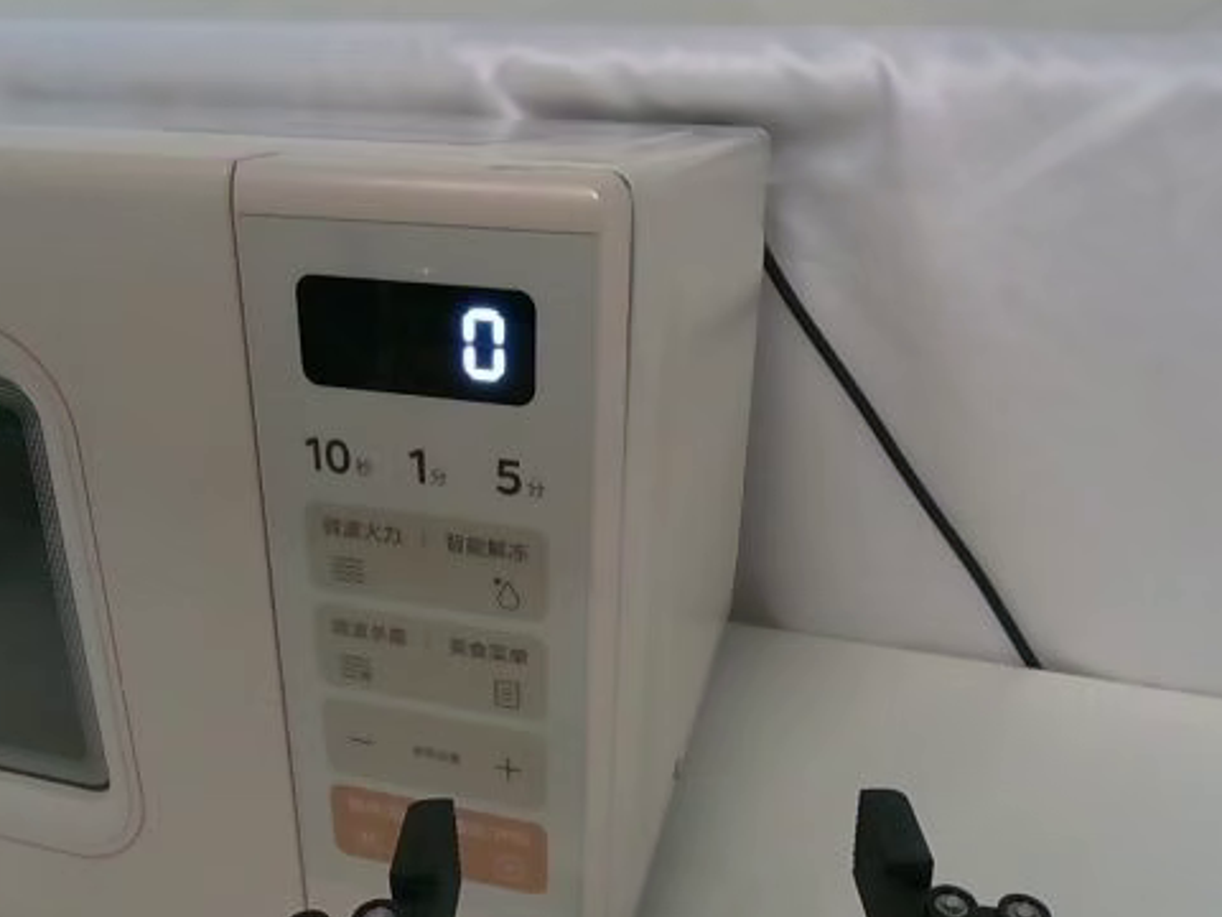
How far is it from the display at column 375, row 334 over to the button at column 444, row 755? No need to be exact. It comes to 10 centimeters.
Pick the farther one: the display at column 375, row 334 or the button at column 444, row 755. The button sits farther back.
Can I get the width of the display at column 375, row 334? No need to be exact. Looks like 2 centimeters.
